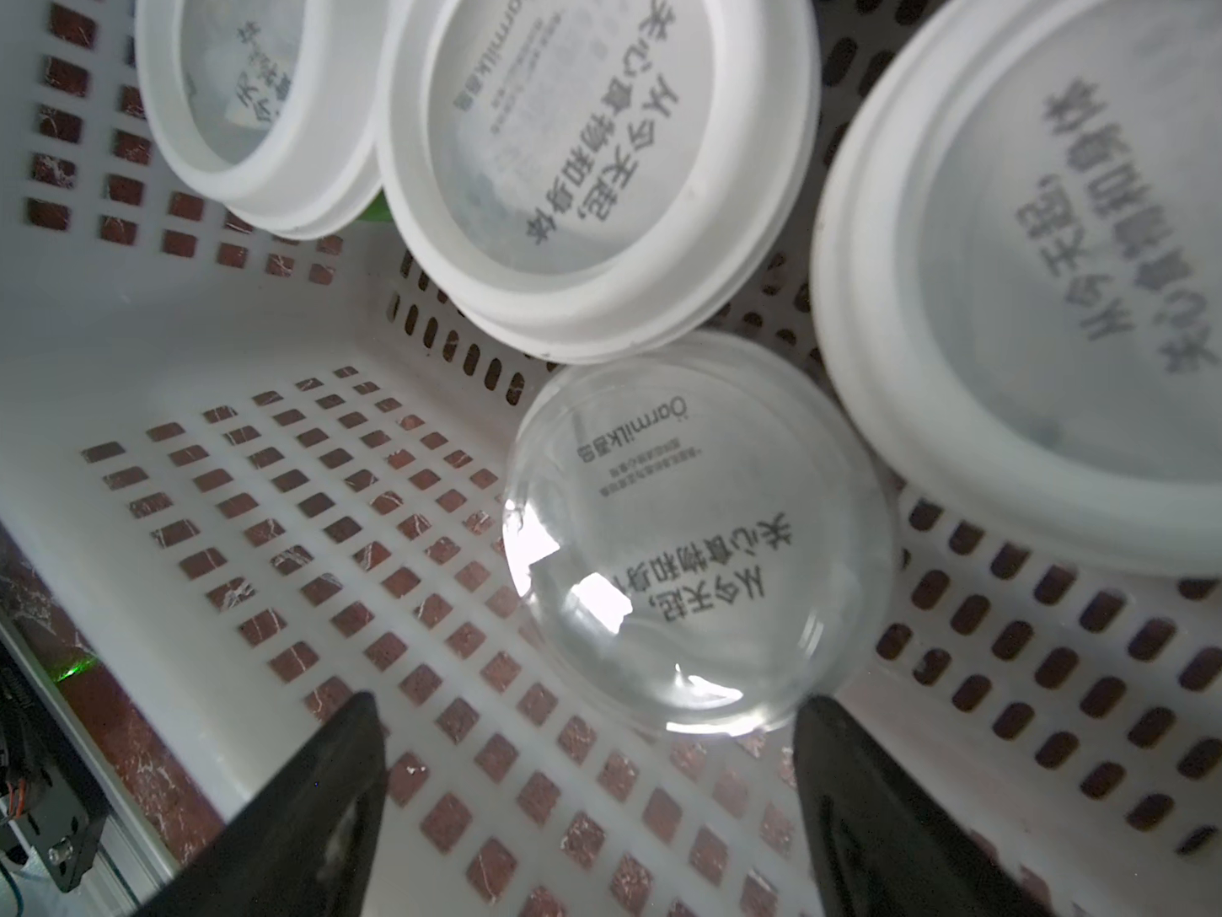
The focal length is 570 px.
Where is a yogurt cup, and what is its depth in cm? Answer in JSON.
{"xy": [600, 86], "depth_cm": 9.1}
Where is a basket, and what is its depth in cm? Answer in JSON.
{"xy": [229, 413], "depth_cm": 15.6}
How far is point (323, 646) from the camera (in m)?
0.113
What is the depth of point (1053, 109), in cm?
6.6
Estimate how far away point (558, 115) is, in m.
0.095
